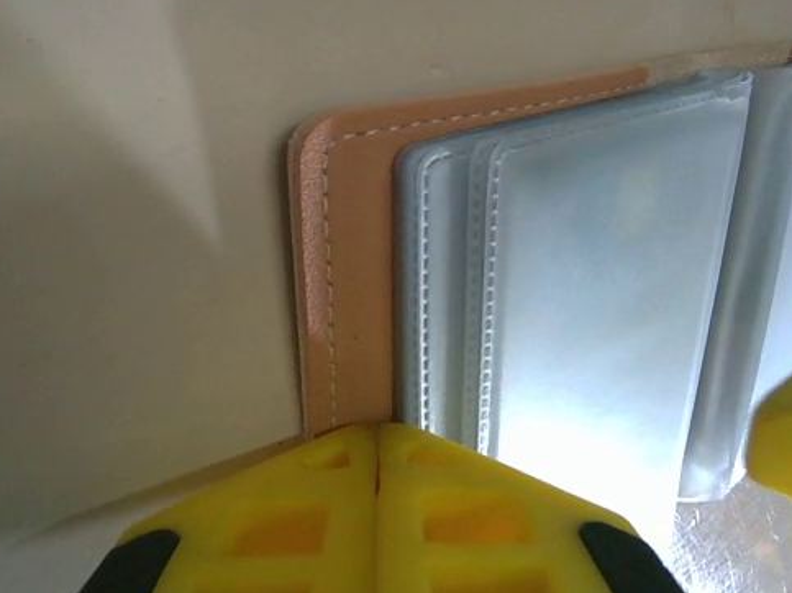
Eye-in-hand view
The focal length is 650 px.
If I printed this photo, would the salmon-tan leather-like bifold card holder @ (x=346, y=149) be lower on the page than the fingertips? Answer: No.
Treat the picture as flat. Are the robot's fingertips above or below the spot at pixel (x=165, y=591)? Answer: In the picture, the robot's fingertips are above the spot at pixel (x=165, y=591).
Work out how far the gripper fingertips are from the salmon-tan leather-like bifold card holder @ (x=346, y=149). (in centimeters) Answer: The gap between the jaw tips and the salmon-tan leather-like bifold card holder @ (x=346, y=149) is about 4.6 centimeters.
